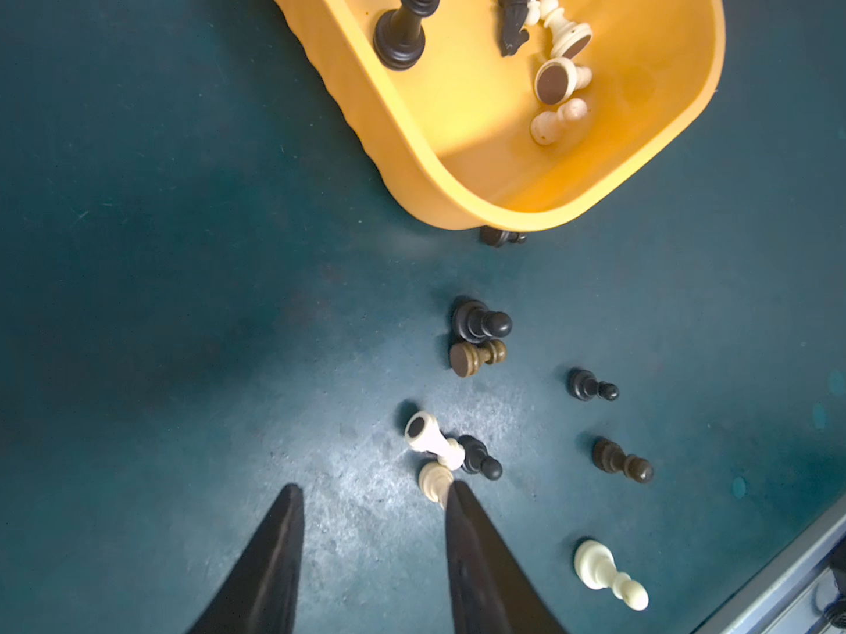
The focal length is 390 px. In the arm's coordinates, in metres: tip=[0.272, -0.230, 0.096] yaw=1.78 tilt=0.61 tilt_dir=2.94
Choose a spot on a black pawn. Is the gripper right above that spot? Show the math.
Black pawn: pixel (477, 463)
Going straight down, the gripper lands at: (322, 427)
Gap right in the image ≈ 0.073 m
Gap up in the image ≈ -0.019 m
Image right, in the arm's axes = (cos(yaw), sin(yaw)) = (cos(1.78), sin(1.78)) = (-0.208, 0.978)
Image up, in the arm's axes = (-sin(yaw), cos(yaw)) = (-0.978, -0.208)
Move = gap right × image right + gap up × image up = 0.073 × (-0.208, 0.978) + (-0.019) × (-0.978, -0.208) = (0.003, 0.075) m
Target = tip + move = (0.272, -0.230) + (0.003, 0.075) = (0.275, -0.155) m
Distance to move = √(0.003² + 0.075²) = 0.075 m
Lined up (within 0.02 m)? 0.075 ≥ 0.02, so no
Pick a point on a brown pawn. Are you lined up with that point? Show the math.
Brown pawn: pixel (468, 356)
Going straight down, the gripper lands at: (322, 427)
Gap right in the image ≈ 0.067 m
Gap up in the image ≈ 0.030 m
Image right, in the arm's axes = (cos(yaw), sin(yaw)) = (cos(1.78), sin(1.78)) = (-0.208, 0.978)
Image up, in the arm's axes = (-sin(yaw), cos(yaw)) = (-0.978, -0.208)
Move = gap right × image right + gap up × image up = 0.067 × (-0.208, 0.978) + 0.030 × (-0.978, -0.208) = (-0.043, 0.059) m
Target = tip + move = (0.272, -0.230) + (-0.043, 0.059) = (0.229, -0.171) m
Distance to move = √((-0.043)² + 0.059²) = 0.073 m
Lined up (within 0.02 m)? 0.073 ≥ 0.02, so no
